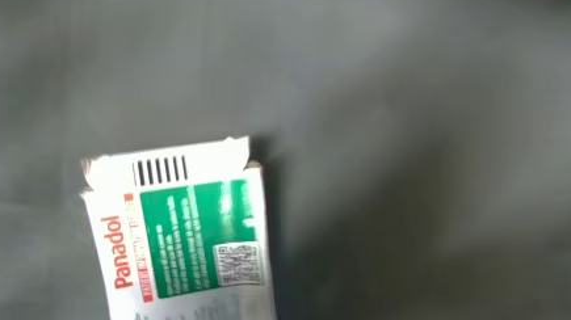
How wide is the QR code, for grasping purposes in millimeters? Tell me briefly.
Answer: Width-wise, the QR code comes in at 13 millimeters.
Guess how far the QR code is from the lens. (in millimeters) Tell me briefly.
Answer: The QR code lies at roughly 135 millimeters from the camera.
